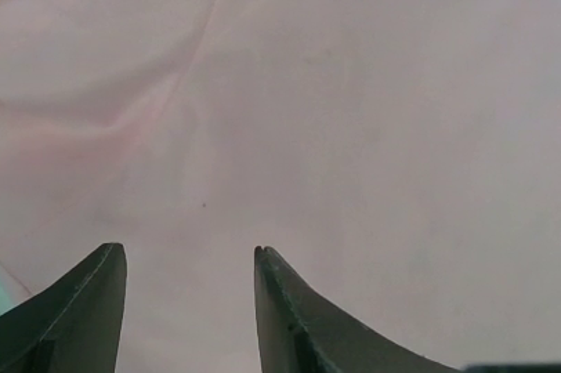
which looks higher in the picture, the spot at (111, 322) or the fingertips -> The fingertips.
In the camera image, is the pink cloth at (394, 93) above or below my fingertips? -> Above.
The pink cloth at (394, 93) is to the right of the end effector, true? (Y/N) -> Y.
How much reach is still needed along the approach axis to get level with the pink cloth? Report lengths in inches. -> Approximately 4.9 inches.
